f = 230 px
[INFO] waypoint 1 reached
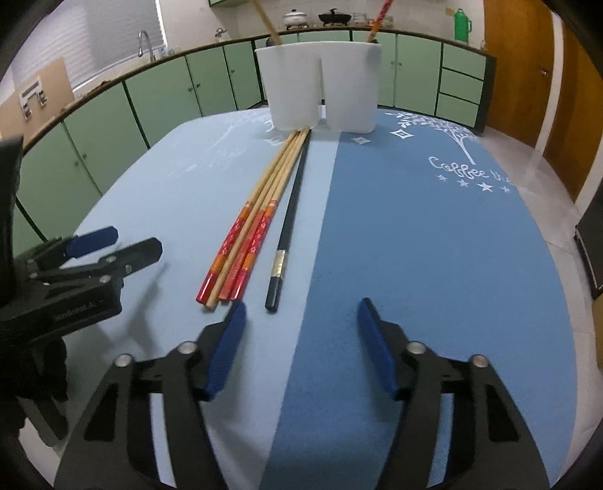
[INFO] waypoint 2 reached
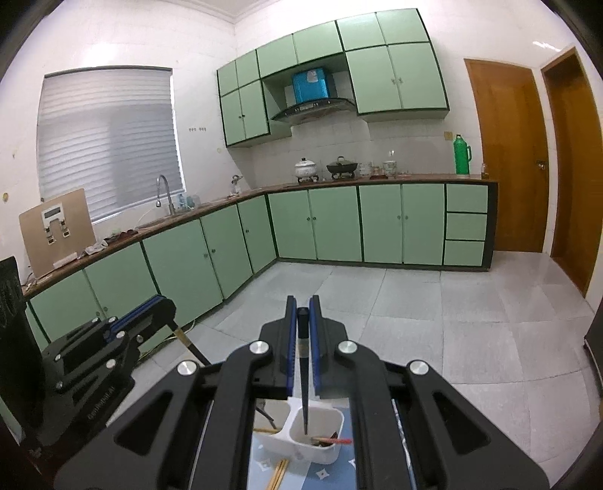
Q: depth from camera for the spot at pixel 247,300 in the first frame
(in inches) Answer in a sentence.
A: The spot at pixel 247,300 in the first frame has a depth from the camera of 5 in.
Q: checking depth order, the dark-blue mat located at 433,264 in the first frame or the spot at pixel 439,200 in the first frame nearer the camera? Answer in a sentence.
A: Weighing the dark-blue mat located at 433,264 in the first frame against the spot at pixel 439,200 in the first frame for camera distance, the nearer is the dark-blue mat located at 433,264 in the first frame.
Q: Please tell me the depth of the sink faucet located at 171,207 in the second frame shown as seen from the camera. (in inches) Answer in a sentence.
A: From where the picture was taken, the sink faucet located at 171,207 in the second frame shown is about 69 in away.
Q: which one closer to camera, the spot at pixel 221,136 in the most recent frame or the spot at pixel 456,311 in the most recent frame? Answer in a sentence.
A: When the spot at pixel 221,136 in the most recent frame and the spot at pixel 456,311 in the most recent frame are compared by distance to the camera, the closer is the spot at pixel 456,311 in the most recent frame.
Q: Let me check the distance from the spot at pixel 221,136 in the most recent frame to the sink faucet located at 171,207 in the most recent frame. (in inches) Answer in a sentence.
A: The distance from the spot at pixel 221,136 in the most recent frame to the sink faucet located at 171,207 in the most recent frame is 44 in.
